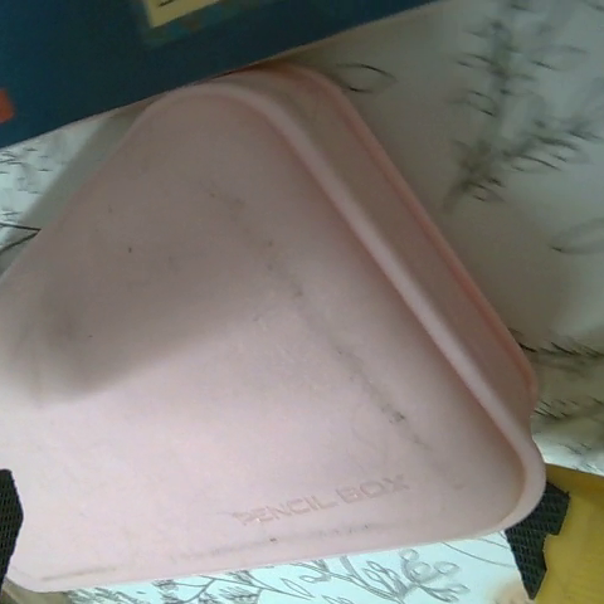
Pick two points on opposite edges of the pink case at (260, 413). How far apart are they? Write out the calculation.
Real size ~ 9.1 cm
Opposite edges: (55, 222), (402, 545)
Size in pixels = sqrt((402 - 55)**2 + (545 - 222)**2) = 474 px
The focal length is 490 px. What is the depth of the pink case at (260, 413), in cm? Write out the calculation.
Depth = focal length * real size / size in pixels = 490 * 9.1 / 474 = 9.4 cm
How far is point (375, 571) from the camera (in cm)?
14.4
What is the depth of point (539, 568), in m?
0.083
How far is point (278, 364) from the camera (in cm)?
8.5
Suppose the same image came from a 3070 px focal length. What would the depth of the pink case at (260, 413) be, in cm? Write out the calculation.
Depth = focal length * real size / size in pixels = 3070 * 9.1 / 474 = 58.9 cm
